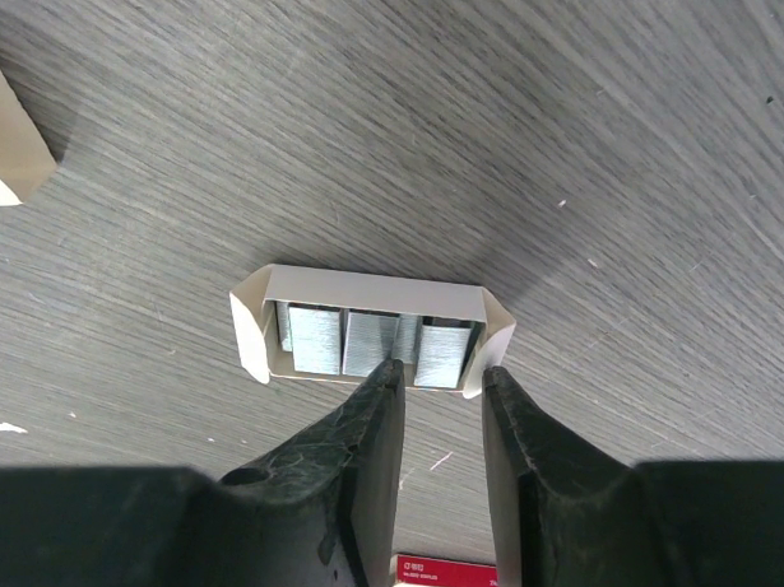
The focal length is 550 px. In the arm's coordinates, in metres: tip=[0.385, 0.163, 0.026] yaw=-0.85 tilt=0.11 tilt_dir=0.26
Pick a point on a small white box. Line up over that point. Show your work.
Small white box: at (281, 284)
Spot straight below the gripper: (441, 374)
Gap right in the image ≈ -0.037 m
Gap up in the image ≈ 0.030 m
Image right, in the arm's axes = (cos(yaw), sin(yaw)) = (cos(-0.85), sin(-0.85)) = (0.660, -0.751)
Image up, in the arm's axes = (-sin(yaw), cos(yaw)) = (0.751, 0.660)
Move = gap right × image right + gap up × image up = -0.037 × (0.660, -0.751) + 0.030 × (0.751, 0.660) = (-0.002, 0.048) m
New position = tip + move = (0.385, 0.163) + (-0.002, 0.048) = (0.383, 0.211) m
Length of the move = √((-0.002)² + 0.048²) = 0.048 m
Already lined up (within 0.02 m)? 0.048 ≥ 0.02, so no
